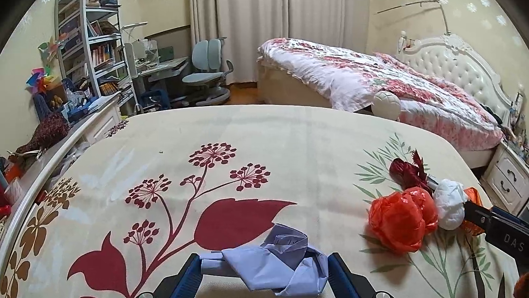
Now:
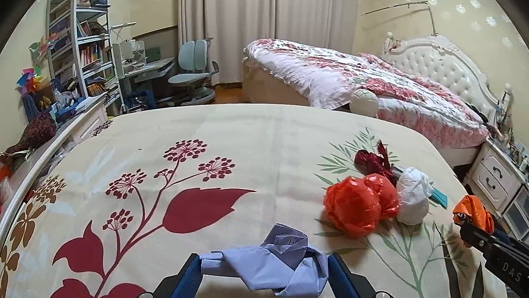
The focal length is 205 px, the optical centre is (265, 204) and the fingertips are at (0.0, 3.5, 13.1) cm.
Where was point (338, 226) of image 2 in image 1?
[384, 242]
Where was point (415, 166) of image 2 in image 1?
[444, 175]
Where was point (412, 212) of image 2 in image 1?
[449, 226]
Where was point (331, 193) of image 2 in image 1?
[379, 209]
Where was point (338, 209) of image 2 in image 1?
[386, 226]
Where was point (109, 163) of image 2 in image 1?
[128, 167]
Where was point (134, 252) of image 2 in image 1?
[163, 271]
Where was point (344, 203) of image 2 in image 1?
[394, 221]
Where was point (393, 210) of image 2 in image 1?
[433, 224]
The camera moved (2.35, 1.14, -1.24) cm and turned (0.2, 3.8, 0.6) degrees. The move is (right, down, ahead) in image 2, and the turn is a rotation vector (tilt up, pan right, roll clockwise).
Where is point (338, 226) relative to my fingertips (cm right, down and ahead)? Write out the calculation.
Same point in image 1: (384, 242)
Lens distortion: too large to triangulate
Estimated depth ≈ 15.0 cm
Right of the camera ≈ 5.6 cm
Down from the camera ≈ 1.6 cm
Offset = (right, down, depth) - fingertips = (5.6, 1.6, 15.0) - (0.0, 3.5, 13.1) = (5.6, -1.9, 1.9) cm
Would the fingertips close on that exact spot? no
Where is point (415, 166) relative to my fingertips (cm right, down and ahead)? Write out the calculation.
Same point in image 1: (444, 175)
Lens distortion: too large to triangulate
Estimated depth ≈ 23.9 cm
Right of the camera ≈ 22.0 cm
Down from the camera ≈ -5.5 cm
Offset = (right, down, depth) - fingertips = (22.0, -5.5, 23.9) - (0.0, 3.5, 13.1) = (22.0, -9.0, 10.8) cm
Would the fingertips close on that exact spot? no
